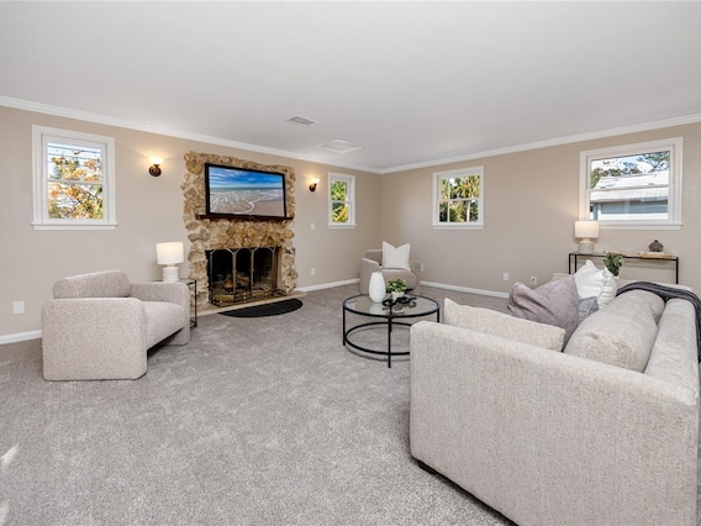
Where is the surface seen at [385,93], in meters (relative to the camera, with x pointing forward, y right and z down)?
(3.37, 0.34, -1.63)

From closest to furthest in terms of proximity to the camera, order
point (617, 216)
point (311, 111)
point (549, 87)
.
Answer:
point (549, 87) → point (311, 111) → point (617, 216)

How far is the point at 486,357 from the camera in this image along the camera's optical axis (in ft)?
4.18

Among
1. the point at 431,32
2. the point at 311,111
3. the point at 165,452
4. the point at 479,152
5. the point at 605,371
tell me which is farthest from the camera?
the point at 479,152

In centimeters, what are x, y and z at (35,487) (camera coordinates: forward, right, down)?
(159, -139, 99)

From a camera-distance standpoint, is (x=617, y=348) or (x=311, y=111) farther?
(x=311, y=111)

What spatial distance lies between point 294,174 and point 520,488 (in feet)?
18.2

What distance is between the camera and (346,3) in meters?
2.08

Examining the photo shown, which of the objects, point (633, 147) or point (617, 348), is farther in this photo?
point (633, 147)

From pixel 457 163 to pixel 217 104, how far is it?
13.7ft

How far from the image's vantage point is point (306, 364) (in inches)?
117

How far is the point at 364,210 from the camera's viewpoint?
732 cm

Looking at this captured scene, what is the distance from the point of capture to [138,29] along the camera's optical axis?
7.77 feet

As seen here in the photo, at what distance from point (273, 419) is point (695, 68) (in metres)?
4.22

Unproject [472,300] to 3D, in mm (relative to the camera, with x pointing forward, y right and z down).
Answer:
(5483, 1908, 590)

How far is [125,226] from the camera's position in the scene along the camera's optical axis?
4374 mm

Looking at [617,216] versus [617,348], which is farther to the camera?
[617,216]

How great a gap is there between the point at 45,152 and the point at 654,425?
5.24 m

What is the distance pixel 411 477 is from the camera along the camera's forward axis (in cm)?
160

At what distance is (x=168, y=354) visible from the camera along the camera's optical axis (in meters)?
3.22

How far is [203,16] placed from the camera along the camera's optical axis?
7.32 feet

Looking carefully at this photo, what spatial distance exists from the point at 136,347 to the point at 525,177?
5.46 m

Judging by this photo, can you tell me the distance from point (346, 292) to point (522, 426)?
507 cm
